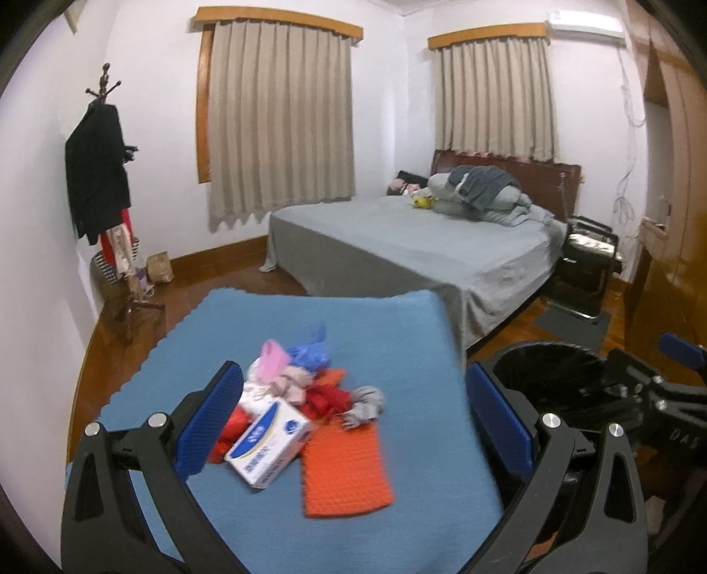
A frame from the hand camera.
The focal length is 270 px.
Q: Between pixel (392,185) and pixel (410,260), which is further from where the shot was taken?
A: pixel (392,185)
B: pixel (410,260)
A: A
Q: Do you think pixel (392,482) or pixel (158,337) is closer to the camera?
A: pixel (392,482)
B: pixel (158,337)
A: A
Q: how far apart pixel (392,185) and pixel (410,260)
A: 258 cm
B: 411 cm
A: A
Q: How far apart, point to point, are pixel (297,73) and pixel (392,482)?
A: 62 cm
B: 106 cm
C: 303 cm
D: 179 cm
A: C
